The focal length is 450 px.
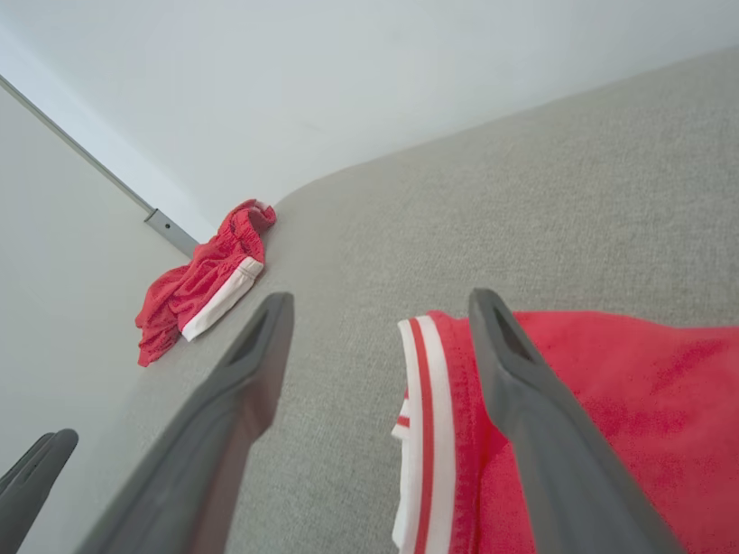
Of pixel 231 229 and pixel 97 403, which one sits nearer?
pixel 231 229

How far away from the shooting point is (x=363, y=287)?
12.25 inches

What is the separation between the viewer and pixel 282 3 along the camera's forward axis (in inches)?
23.28

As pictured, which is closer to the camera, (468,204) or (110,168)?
(468,204)

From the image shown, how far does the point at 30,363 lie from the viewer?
94.2cm

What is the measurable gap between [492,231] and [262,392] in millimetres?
208

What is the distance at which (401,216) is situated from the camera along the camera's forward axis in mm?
350

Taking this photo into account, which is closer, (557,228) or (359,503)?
(359,503)

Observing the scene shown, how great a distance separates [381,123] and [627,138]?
45.3cm

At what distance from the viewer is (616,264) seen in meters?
0.19

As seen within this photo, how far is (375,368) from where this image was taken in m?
0.25

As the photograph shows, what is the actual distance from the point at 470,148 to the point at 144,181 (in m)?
1.01

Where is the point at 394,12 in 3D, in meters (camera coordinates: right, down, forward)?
(0.030, -0.312, 0.528)

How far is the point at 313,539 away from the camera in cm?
20.8

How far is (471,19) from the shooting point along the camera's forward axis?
48.9cm

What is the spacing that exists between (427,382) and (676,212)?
5.49 inches

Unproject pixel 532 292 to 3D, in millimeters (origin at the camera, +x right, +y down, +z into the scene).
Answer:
(80, 8, 212)
